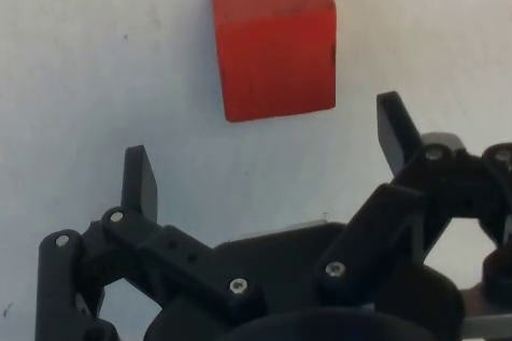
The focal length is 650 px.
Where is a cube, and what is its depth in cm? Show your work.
Pixel: (274, 12)
Edges: (216, 47), (335, 32)
Span in pixels = sqrt((335 - 216)^2 + (47 - 32)^2) = 120 px
Actual span: about 4.8 cm
Distance from the camera = focal length * actual span / span in pixels = 650 * 4.8 / 120 = 26.0 cm
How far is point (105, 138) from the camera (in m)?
0.360
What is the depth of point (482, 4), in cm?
31.3
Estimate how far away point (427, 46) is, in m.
0.327
